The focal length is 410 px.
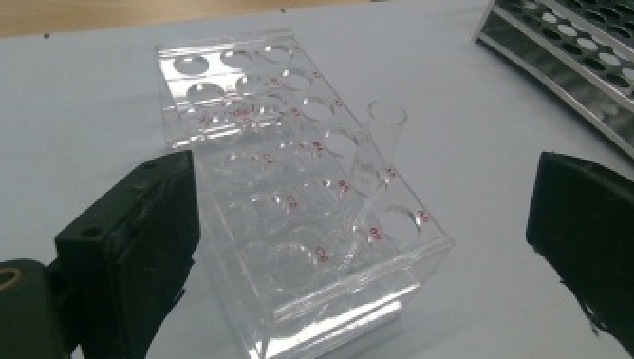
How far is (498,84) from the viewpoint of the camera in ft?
1.23

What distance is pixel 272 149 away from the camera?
182mm

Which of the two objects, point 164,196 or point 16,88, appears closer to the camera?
point 164,196

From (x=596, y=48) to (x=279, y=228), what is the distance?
1.165 feet

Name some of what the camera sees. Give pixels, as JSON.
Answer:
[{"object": "clear rack", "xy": [298, 215]}]

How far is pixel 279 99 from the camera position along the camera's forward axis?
0.664 feet

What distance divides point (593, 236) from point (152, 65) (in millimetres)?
306

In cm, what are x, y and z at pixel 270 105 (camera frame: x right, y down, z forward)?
(-2.3, -3.6, 19.9)

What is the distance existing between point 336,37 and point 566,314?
28.3 centimetres

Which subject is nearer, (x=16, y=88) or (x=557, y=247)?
(x=557, y=247)

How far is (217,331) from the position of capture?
196 mm

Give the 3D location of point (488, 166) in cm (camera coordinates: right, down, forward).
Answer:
(12.6, -1.0, 30.0)

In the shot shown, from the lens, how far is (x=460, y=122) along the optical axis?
12.94 inches

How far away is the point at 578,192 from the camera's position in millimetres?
84

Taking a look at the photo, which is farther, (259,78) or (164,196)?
(259,78)

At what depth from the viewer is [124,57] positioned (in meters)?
0.31

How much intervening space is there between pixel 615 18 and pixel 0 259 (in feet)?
1.52

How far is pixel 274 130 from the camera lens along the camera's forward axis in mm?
189
